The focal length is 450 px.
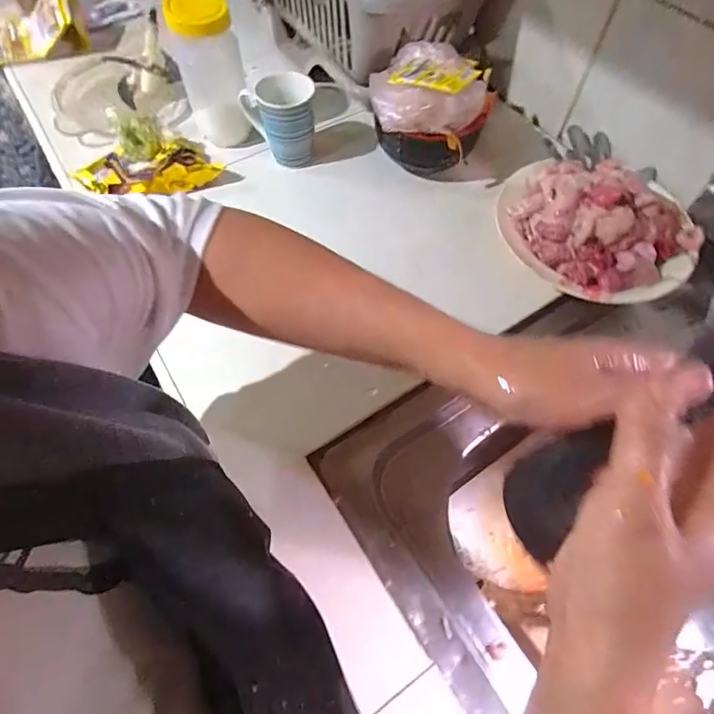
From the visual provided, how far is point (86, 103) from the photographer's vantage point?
64.2 cm

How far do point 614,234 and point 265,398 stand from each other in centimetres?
39.9

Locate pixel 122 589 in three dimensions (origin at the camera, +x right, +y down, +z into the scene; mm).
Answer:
(-91, 91, 177)

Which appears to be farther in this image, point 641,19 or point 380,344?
point 641,19

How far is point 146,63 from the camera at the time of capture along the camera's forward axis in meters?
0.63

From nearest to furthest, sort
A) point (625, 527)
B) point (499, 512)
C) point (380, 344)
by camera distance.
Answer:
1. point (625, 527)
2. point (380, 344)
3. point (499, 512)

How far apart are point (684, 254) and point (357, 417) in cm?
40.5

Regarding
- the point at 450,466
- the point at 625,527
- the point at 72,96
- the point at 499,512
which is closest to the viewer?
the point at 625,527

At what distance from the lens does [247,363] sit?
49.6cm

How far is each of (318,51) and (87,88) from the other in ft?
1.12

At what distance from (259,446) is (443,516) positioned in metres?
0.19

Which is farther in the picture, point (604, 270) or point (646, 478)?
point (604, 270)

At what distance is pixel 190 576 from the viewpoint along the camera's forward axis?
0.646ft

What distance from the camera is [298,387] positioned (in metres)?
0.45

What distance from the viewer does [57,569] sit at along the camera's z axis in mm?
166

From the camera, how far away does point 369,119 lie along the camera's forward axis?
66.1 centimetres

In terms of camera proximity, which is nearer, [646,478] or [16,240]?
[646,478]

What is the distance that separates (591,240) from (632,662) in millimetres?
413

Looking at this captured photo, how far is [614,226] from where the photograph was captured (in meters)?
0.47

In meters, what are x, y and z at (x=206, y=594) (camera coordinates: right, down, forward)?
(-0.065, 0.103, 0.197)

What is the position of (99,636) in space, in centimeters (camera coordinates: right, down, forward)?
(-9.2, 10.0, 16.2)

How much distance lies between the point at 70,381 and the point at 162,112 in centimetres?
63.9

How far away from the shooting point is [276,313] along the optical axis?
0.28m
